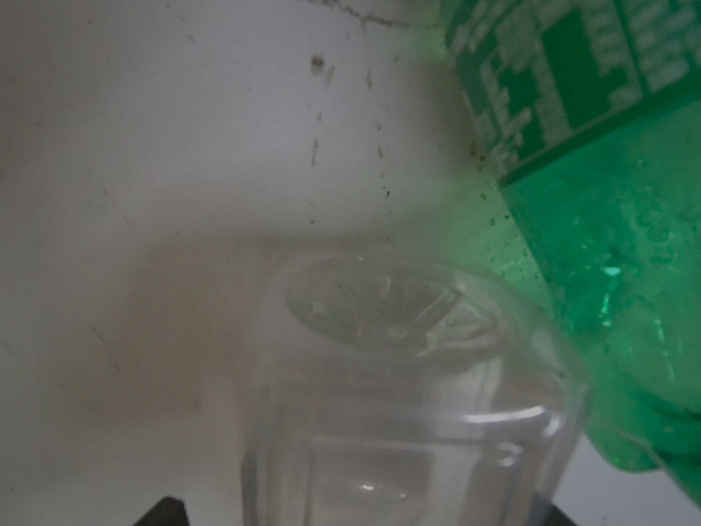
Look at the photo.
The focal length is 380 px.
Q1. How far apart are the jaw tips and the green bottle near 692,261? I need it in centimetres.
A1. About 8.5cm

